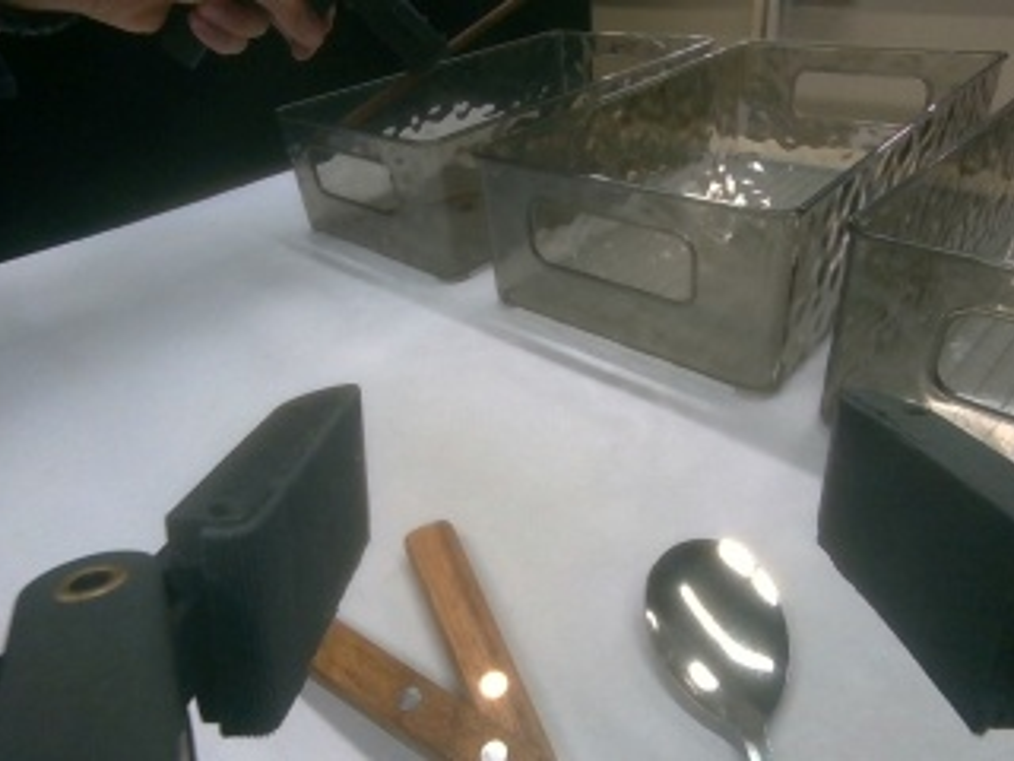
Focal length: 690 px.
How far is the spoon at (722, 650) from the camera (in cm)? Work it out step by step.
True size ≈ 3.3 cm
Opposite edges: (657, 650), (787, 650)
Size in pixels = 787 - 657 = 130 px
Depth = focal length * true size / size in pixels = 690 * 3.3 / 130 = 17.5 cm
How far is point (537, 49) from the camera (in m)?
0.56
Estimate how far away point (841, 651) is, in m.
0.18
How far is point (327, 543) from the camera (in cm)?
8.2
